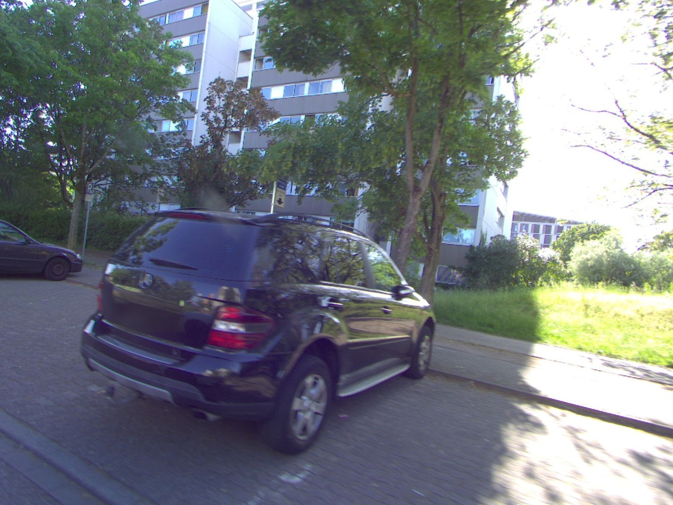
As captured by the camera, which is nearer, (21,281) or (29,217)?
(21,281)

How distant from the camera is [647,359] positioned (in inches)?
382

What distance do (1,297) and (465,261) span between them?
29109 millimetres

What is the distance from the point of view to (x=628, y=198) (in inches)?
540

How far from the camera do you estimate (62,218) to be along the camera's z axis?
21200mm

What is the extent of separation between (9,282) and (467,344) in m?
10.3

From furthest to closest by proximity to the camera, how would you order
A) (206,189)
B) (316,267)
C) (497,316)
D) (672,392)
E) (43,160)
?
(43,160)
(206,189)
(497,316)
(672,392)
(316,267)

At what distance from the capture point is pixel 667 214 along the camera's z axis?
13210 mm

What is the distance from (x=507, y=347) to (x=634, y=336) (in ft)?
15.5

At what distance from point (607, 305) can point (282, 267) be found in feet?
49.1

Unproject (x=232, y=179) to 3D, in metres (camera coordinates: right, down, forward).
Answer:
(-4.64, -3.10, 18.26)

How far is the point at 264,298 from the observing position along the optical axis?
2.61 meters

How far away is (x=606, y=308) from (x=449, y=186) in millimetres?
6415

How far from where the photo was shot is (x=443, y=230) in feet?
51.4

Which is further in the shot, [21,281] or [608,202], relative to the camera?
[608,202]

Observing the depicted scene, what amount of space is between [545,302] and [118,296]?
1487cm

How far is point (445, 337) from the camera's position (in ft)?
29.8

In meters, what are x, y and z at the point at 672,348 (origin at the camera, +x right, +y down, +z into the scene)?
(8.42, 2.34, 10.89)

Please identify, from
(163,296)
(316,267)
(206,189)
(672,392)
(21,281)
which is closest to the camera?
(163,296)

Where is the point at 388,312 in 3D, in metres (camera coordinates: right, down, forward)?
(0.52, 0.59, 4.27)

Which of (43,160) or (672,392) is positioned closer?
(672,392)

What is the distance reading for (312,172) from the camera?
1154 centimetres

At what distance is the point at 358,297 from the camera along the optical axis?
3.63 m
